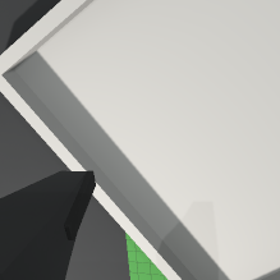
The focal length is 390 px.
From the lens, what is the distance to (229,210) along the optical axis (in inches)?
8.51

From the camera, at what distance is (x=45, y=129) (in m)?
0.216

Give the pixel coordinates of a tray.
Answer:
[276,79]

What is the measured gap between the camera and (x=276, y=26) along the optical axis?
0.551ft

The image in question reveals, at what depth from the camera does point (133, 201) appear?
23.3 cm

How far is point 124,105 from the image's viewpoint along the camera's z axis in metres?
0.209
